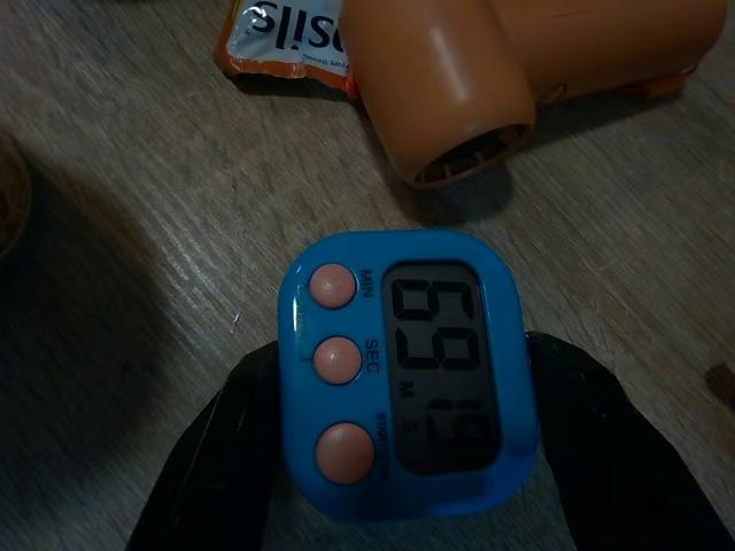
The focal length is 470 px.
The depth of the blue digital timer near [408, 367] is 9.3 cm.
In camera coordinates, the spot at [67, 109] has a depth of 13.3 cm.
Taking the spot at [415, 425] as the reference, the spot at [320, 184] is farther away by 5.0 cm.
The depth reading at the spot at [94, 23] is 14.1 cm.
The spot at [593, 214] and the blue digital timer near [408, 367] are 9.8 cm apart.
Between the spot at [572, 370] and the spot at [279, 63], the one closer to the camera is the spot at [572, 370].
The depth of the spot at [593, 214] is 15.4 cm.
